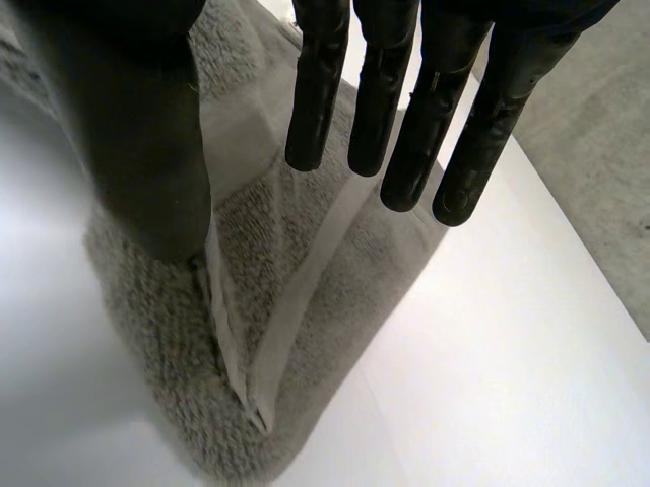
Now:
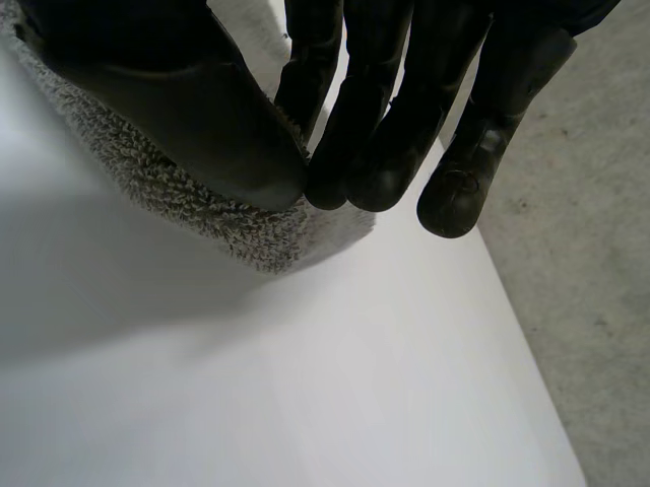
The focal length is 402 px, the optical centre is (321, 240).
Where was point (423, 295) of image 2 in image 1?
[537, 339]
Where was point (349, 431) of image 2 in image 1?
out of view
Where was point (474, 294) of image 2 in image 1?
[598, 333]
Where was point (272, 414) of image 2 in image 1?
[393, 473]
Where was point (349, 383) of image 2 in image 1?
[468, 439]
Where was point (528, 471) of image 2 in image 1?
out of view
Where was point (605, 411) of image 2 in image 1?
out of view
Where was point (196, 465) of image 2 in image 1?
out of view
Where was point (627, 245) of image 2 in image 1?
out of view
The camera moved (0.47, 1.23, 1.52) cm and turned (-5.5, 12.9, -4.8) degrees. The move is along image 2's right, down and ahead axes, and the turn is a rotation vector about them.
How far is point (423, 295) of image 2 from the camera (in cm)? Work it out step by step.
In image 1: (537, 339)
Lens distortion: small
Corrected for the turn = (537, 339) rotated by (5.5, -12.9, 4.8) degrees = (422, 305)
Shift in y = 305 - 295 = 10 px
Pixels from centre = 305 - 240 = 65 px
Depth = (focal length * move down - pixels from centre * move ahead) / shift = (402 * 1.23 - 65 * 1.52) / 10 = (494.46 - 98.8) / 10 = 395.66 / 10 = 39.6 cm
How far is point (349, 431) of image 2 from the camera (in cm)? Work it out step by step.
In image 1: out of view, so can't triangulate
Depth by eye ~ 23.8 cm
